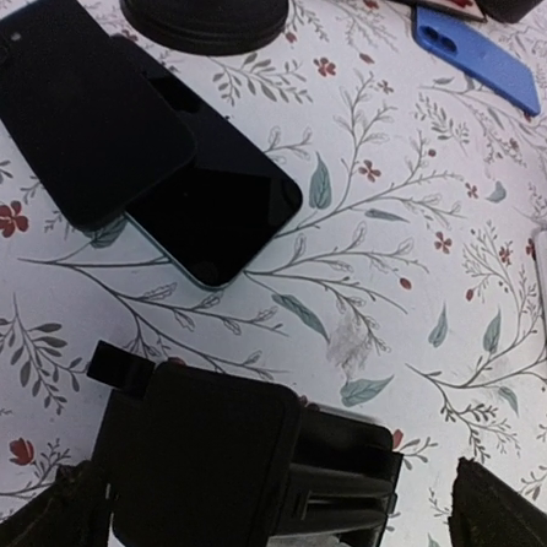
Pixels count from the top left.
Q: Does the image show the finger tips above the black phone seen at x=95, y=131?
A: no
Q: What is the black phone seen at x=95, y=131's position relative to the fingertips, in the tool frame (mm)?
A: left by 85 millimetres, up by 74 millimetres, forward by 123 millimetres
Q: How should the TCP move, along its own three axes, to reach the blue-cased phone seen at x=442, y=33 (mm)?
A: right by 138 millimetres, up by 148 millimetres, forward by 295 millimetres
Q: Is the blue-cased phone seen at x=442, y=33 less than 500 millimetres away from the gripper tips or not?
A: yes
